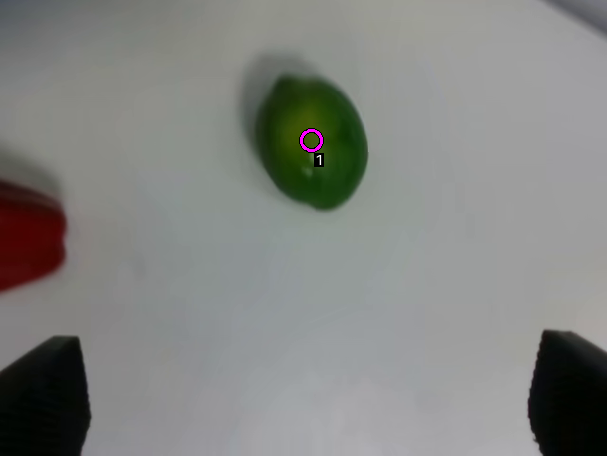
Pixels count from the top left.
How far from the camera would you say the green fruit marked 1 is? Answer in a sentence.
The z-distance from the camera to the green fruit marked 1 is 12.7 inches.
